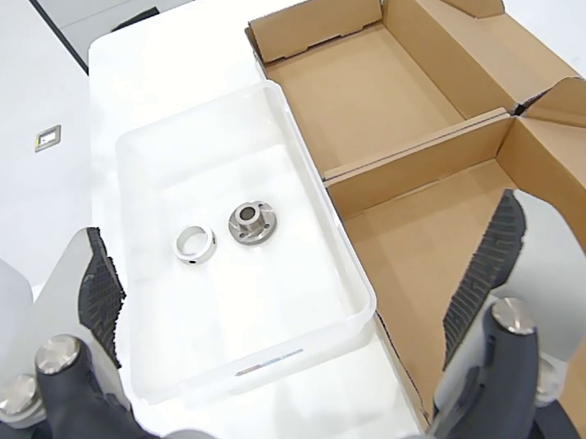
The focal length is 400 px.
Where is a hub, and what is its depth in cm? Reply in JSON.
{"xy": [254, 221], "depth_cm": 43.8}
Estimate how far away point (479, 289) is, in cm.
9.0
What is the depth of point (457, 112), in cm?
49.8
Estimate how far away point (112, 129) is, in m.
0.613
